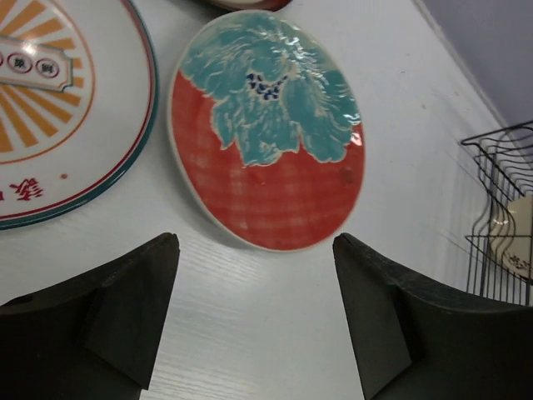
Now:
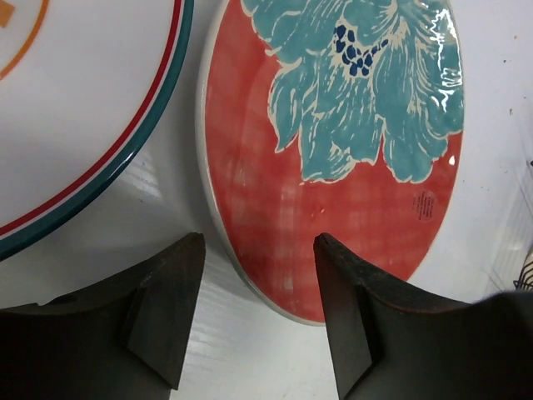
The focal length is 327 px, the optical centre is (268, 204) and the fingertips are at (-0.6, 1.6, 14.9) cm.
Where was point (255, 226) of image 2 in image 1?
[215, 192]
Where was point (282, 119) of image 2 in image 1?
[222, 130]
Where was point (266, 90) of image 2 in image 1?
[208, 115]
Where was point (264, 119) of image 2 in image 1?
[210, 131]
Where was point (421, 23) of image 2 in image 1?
[308, 62]
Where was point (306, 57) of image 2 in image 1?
[230, 94]
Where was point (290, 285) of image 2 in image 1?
[244, 226]
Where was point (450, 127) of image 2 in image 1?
[351, 121]
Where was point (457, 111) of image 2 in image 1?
[353, 110]
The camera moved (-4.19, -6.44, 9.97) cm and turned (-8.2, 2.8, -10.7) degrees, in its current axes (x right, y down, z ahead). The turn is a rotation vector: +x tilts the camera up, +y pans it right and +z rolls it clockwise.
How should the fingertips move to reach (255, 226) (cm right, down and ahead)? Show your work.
Same point in image 1: (215, 192)
Lens distortion: small
Without the rotation = (215, 192) rotated by (8.2, -2.8, 10.7) degrees = (205, 133)
Disparity in y = 133 - 226 = -93 px
Pixels from centre = 133 - 204 = -71 px
Depth = (focal length * move down - pixels from centre * move ahead) / disparity = (327 * (-6.44) - (-71) * 9.97) / (-93) = (-2105.88 - (-707.87)) / (-93) = -1398.01 / (-93) = 15.0 cm
Right of the camera = (x - centre x) * depth / focal length = (255 - 268) * 15.0 / 327 = -0.6 cm
Down from the camera = (y - centre y) * depth / focal length = (226 - 204) * 15.0 / 327 = 1.0 cm
Offset = (right, down, depth) - fingertips = (-0.6, 1.0, 15.0) - (-0.6, 1.6, 14.9) = (0.0, -0.6, 0.1) cm
Between the fingers? maybe
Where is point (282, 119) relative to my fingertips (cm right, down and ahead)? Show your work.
Same point in image 1: (222, 130)
Lens distortion: small
Without the rotation = (222, 130) rotated by (8.2, -2.8, 10.7) degrees = (223, 69)
Disparity in x = 223 - 282 = -59 px
Pixels from centre = 223 - 268 = -45 px
Depth = (focal length * move right - pixels from centre * move ahead) / disparity = (327 * (-4.19) - (-45) * 9.97) / (-59) = (-1370.13 - (-448.65)) / (-59) = -921.48 / (-59) = 15.6 cm
Right of the camera = (x - centre x) * depth / focal length = (282 - 268) * 15.6 / 327 = 0.7 cm
Down from the camera = (y - centre y) * depth / focal length = (119 - 204) * 15.6 / 327 = -4.1 cm
Offset = (right, down, depth) - fingertips = (0.7, -4.1, 15.6) - (-0.6, 1.6, 14.9) = (1.3, -5.7, 0.7) cm
Between the fingers? no
